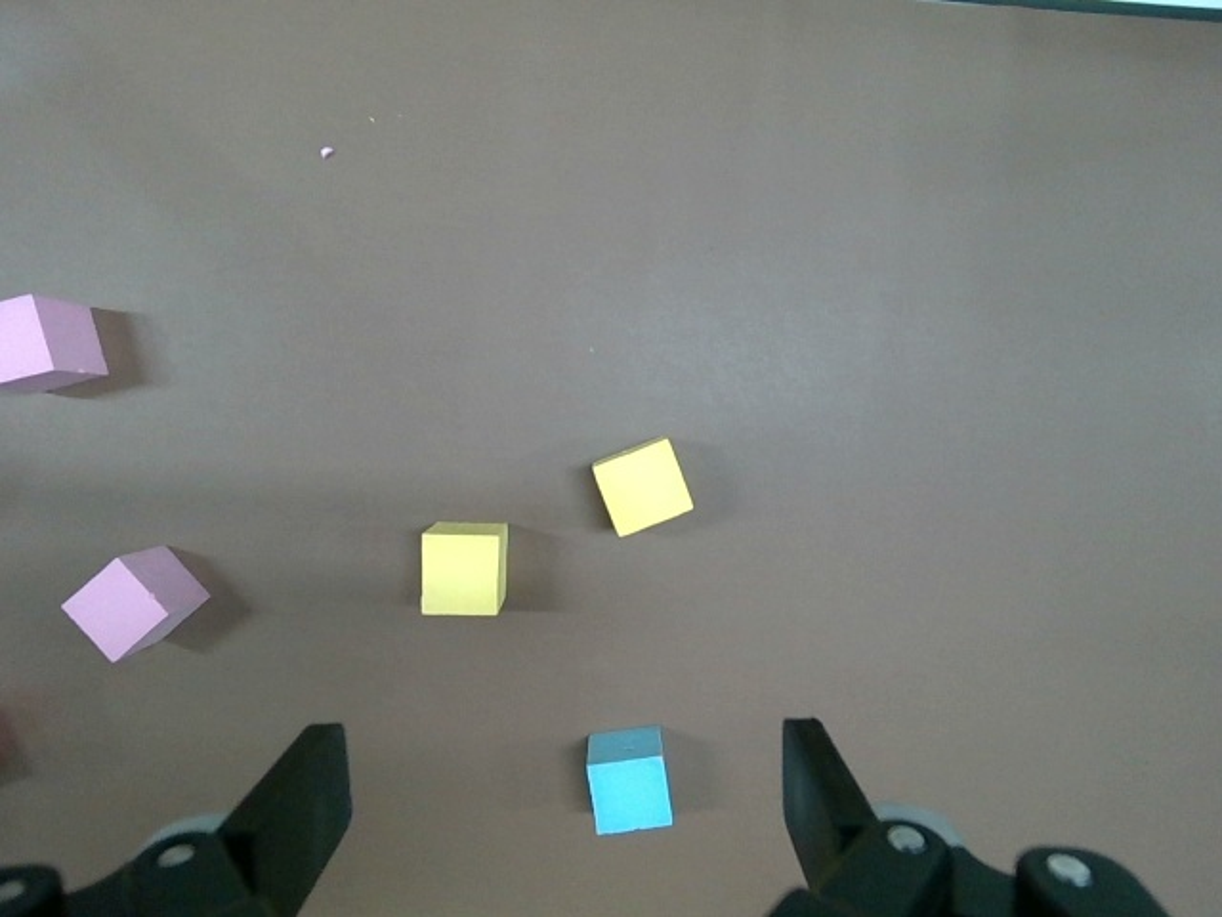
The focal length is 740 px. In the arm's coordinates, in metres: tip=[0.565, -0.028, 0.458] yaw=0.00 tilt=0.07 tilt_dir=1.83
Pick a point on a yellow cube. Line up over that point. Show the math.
Yellow cube: pixel (642, 486)
Going straight down, the gripper lands at: (605, 511)
Gap right in the picture ~ 0.029 m
Gap up in the picture ~ 0.019 m
Picture right, in the arm's axes = (cos(yaw), sin(yaw)) = (cos(0.00), sin(0.00)) = (1.000, 0.000)
Picture up, in the arm's axes = (-sin(yaw), cos(yaw)) = (0.000, 1.000)
Move = gap right * picture right + gap up * picture up = 0.029 * (1.000, 0.000) + 0.019 * (0.000, 1.000) = (0.029, 0.019) m
Goal = tip + move = (0.565, -0.028) + (0.029, 0.019) = (0.594, -0.009) m
Length of the move = sqrt(0.029**2 + 0.019**2) = 0.035 m
Already lined up (within 0.02 m)? 0.035 >= 0.02, so no
